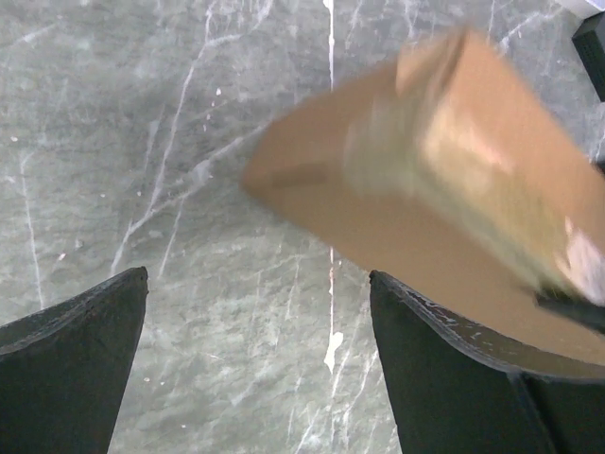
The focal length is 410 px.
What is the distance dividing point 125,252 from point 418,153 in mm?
199

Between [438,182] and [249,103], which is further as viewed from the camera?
[249,103]

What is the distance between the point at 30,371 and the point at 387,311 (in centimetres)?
9.3

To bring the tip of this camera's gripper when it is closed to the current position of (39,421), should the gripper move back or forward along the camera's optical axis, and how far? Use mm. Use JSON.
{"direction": "back", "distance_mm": 71}

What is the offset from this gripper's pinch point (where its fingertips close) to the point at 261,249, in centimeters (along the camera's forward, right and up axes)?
(16.4, -1.5, 0.1)

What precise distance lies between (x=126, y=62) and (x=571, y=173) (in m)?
0.264

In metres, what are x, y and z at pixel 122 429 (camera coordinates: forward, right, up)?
(0.259, -0.119, -0.134)

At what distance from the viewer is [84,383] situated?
0.096m

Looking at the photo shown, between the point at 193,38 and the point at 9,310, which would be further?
the point at 193,38

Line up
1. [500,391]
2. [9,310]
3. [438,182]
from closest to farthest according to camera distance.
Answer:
[500,391] < [438,182] < [9,310]

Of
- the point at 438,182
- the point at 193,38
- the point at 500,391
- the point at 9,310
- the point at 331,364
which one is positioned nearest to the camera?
the point at 500,391

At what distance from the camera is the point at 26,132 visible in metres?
0.236

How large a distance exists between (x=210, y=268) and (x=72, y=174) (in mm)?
110

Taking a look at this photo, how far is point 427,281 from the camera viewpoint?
0.883 ft

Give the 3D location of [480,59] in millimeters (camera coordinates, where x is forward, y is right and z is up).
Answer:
(160, 68, 64)

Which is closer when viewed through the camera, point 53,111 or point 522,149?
point 522,149

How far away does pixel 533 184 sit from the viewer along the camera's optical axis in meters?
0.176

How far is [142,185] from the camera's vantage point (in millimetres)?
270

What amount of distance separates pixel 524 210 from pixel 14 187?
27.1 centimetres

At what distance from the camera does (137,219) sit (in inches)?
10.52

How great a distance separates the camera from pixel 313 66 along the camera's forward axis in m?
0.340

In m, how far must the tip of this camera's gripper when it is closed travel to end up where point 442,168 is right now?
0.080

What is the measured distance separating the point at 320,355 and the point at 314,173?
0.177 meters

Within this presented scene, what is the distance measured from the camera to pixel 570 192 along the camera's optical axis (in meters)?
0.188

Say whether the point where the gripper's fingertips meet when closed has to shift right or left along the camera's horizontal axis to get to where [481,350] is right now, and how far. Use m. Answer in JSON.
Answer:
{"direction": "right", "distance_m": 0.051}

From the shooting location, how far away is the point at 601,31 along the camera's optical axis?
522 mm

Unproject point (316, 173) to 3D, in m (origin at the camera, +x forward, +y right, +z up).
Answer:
(0.221, 0.007, 0.029)
